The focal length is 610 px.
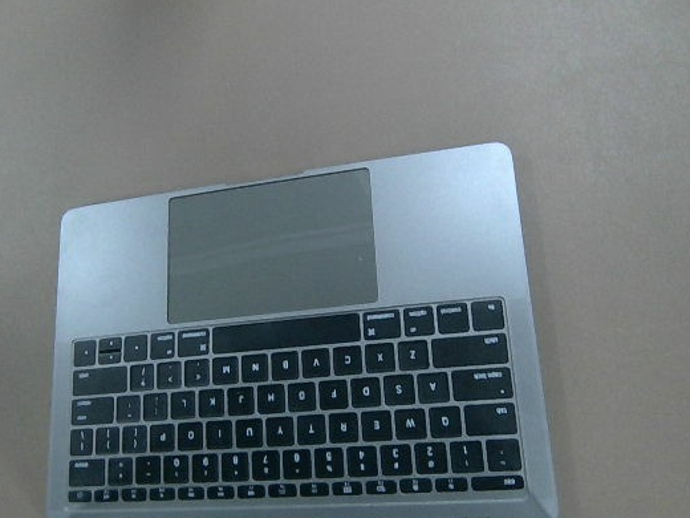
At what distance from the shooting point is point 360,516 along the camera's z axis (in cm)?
33.2

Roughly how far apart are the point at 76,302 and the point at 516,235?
287mm

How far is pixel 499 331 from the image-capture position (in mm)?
340

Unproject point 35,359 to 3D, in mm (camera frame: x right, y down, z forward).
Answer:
(-212, 69, 414)

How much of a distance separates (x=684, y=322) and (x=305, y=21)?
0.986ft

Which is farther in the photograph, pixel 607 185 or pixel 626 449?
pixel 607 185

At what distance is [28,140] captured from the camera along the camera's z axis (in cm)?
46.0

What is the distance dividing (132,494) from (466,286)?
23.6cm

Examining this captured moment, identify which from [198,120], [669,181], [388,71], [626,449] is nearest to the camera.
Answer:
[626,449]

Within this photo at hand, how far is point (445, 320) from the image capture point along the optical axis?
0.347 m

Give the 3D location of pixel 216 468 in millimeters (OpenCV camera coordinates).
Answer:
(-75, 123, 356)

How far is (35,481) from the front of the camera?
1.286ft

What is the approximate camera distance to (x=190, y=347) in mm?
379

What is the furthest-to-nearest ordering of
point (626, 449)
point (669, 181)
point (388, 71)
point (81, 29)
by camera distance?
1. point (81, 29)
2. point (388, 71)
3. point (669, 181)
4. point (626, 449)

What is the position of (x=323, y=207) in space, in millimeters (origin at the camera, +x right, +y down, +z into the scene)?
(-14, -32, 381)

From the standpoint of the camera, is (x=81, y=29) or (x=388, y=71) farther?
(x=81, y=29)

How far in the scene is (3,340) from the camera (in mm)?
423

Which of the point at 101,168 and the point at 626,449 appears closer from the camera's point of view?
the point at 626,449

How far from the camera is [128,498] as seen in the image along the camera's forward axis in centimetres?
36.5

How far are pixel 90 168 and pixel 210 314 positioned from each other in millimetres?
152

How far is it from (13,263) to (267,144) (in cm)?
20.4

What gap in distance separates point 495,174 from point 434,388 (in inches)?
5.07

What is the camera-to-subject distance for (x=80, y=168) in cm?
44.2
